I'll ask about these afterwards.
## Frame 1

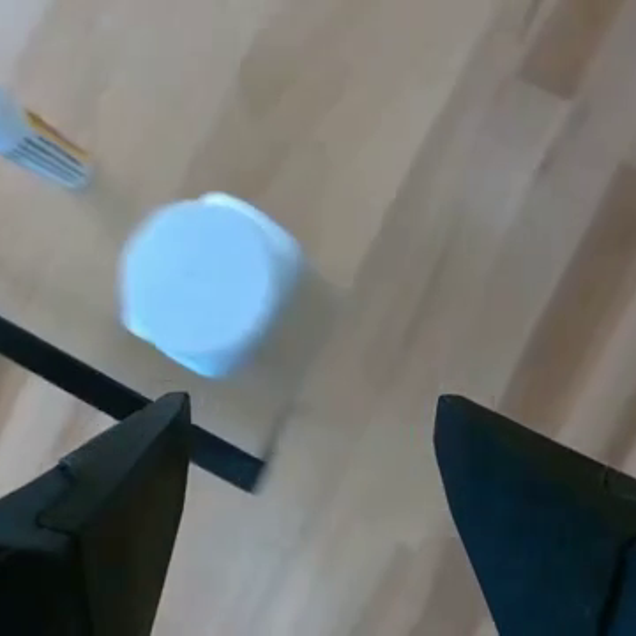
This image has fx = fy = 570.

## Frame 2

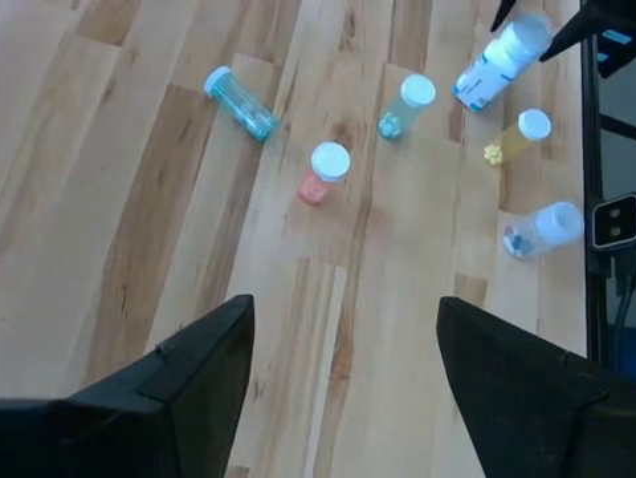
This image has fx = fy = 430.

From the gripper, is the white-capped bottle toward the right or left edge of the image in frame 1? left
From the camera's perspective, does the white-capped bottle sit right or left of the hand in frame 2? right
